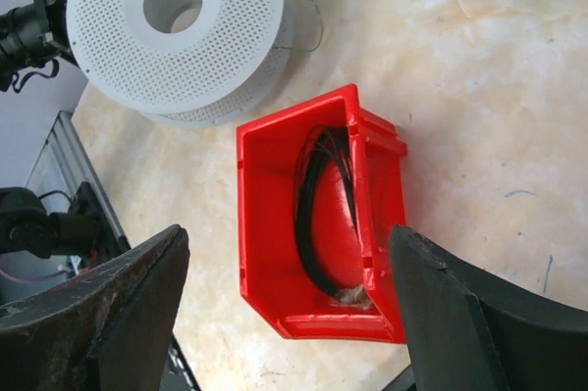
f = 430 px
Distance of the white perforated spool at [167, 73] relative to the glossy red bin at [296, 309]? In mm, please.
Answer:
~229 mm.
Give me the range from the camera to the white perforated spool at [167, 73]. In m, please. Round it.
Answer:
~0.37 m.
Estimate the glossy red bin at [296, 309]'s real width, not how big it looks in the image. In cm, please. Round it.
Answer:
~13 cm.
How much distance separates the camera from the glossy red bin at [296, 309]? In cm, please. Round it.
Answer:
~35 cm.
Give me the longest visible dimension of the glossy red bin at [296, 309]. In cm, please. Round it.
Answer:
~19 cm.
